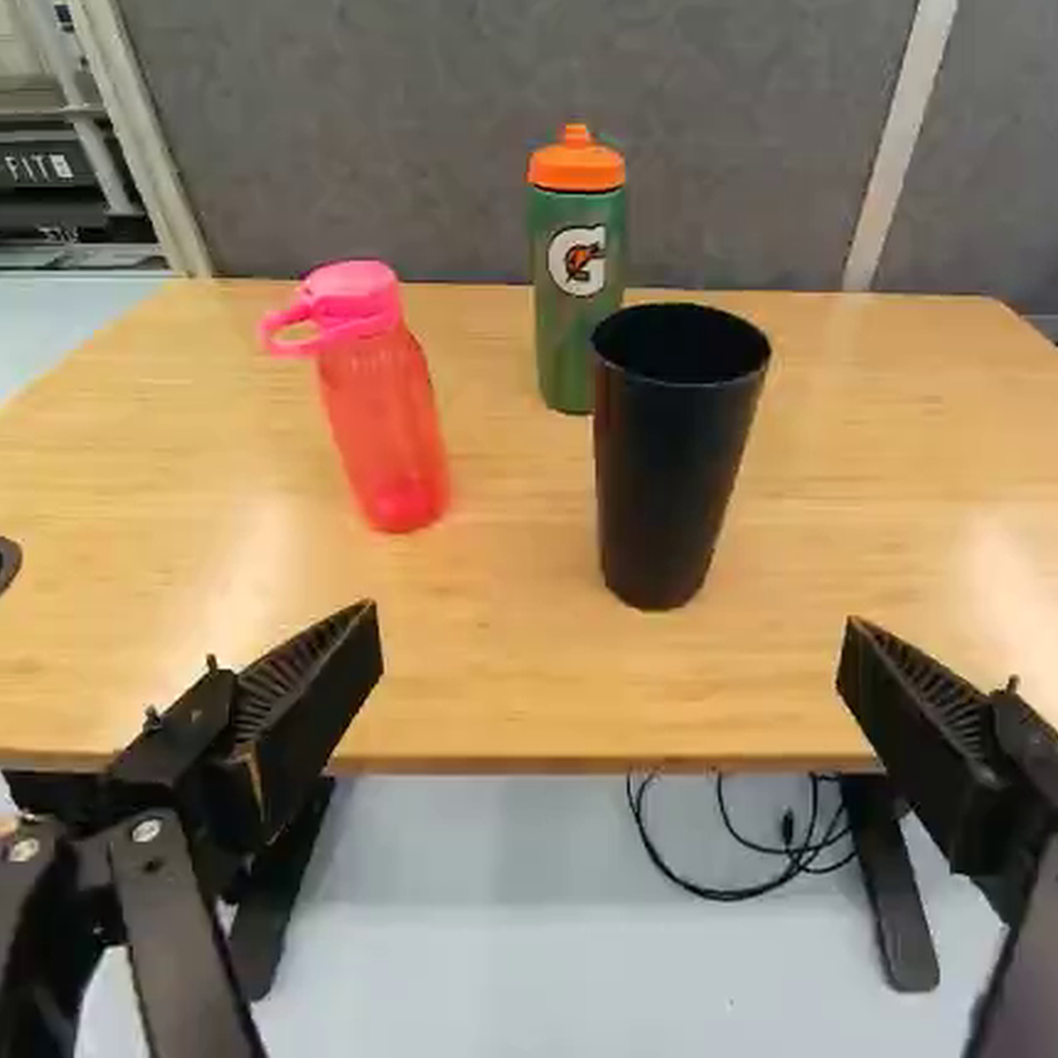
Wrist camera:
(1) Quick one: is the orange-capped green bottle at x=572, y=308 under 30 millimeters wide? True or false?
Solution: False.
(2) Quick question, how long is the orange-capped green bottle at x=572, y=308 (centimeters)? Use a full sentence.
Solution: The true length of the orange-capped green bottle at x=572, y=308, not its pixel size, is 22.4 centimeters.
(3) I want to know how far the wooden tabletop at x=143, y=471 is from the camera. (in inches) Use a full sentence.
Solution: The wooden tabletop at x=143, y=471 appears at a camera distance of 18.2 inches.
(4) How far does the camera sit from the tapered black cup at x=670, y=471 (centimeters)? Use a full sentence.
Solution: From the viewpoint of this photo, the tapered black cup at x=670, y=471 is 29.2 centimeters away.
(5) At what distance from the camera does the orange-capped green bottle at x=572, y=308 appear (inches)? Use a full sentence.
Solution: The depth of the orange-capped green bottle at x=572, y=308 is 18.5 inches.
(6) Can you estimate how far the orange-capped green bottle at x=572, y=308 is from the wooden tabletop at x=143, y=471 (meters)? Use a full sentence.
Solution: distance from the wooden tabletop at x=143, y=471 to the orange-capped green bottle at x=572, y=308 is roughly 0.365 meters
